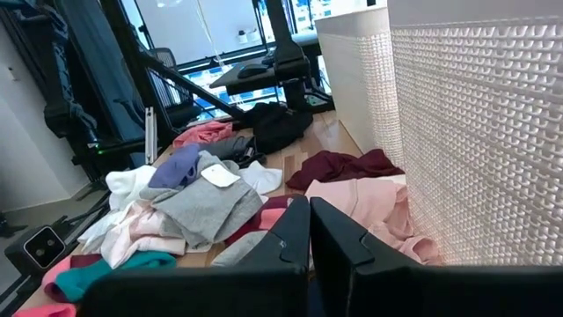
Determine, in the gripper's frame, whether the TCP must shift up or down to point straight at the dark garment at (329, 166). Down.
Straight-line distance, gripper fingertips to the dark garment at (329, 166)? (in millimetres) About 309 millimeters.
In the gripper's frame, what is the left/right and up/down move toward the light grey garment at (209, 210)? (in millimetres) Left by 104 millimeters, down by 124 millimeters.
